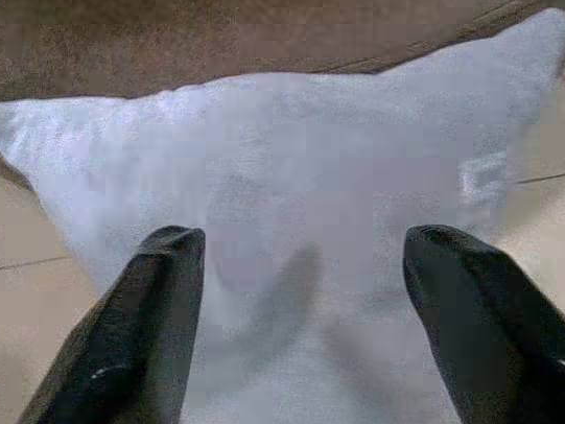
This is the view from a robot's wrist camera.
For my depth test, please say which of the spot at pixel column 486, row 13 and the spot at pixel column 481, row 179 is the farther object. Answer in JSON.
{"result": "spot at pixel column 486, row 13"}
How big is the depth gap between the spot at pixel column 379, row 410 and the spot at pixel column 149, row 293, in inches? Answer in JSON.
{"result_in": 6.7}
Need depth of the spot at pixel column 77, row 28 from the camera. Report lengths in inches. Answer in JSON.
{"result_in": 9.5}
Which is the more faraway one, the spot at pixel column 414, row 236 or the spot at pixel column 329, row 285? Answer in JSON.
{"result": "spot at pixel column 329, row 285"}
